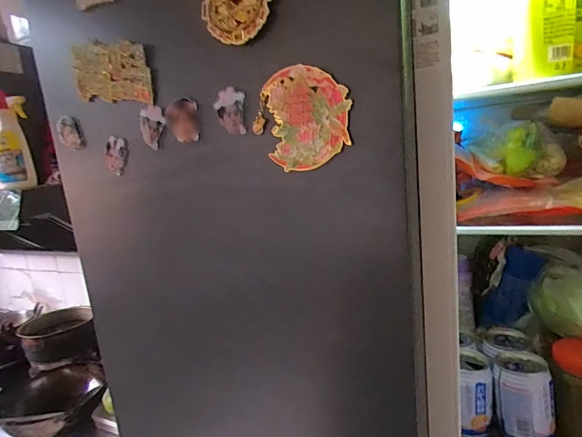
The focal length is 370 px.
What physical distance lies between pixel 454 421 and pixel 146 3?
20.75 inches

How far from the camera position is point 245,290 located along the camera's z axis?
0.589m

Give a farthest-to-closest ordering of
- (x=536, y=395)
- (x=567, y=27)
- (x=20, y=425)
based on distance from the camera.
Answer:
1. (x=20, y=425)
2. (x=536, y=395)
3. (x=567, y=27)

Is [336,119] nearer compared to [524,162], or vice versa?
[336,119]

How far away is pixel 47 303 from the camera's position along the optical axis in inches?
62.88

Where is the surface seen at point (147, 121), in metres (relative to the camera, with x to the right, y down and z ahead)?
(-0.137, -0.093, 0.357)

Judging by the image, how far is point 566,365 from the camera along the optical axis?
17.78 inches

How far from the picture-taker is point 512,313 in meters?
0.634

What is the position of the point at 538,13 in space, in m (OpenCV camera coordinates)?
(0.261, -0.216, 0.394)

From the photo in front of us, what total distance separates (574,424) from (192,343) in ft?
1.660

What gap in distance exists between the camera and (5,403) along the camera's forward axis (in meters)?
1.083

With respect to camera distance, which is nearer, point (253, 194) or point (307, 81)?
point (307, 81)

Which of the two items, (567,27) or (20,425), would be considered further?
(20,425)

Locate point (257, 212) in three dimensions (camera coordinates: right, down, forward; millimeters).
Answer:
(-49, -8, 553)

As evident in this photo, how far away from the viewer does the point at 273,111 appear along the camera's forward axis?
29.8 centimetres

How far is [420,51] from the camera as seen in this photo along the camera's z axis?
0.321m

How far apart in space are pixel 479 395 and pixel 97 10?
0.610 meters

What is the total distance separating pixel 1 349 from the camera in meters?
1.396

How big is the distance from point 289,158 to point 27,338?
4.347 feet

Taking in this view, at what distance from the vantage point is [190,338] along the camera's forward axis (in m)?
0.555

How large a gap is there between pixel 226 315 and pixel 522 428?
41.5cm

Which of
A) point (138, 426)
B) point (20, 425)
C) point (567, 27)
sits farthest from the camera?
point (20, 425)

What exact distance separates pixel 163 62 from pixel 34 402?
3.966 feet
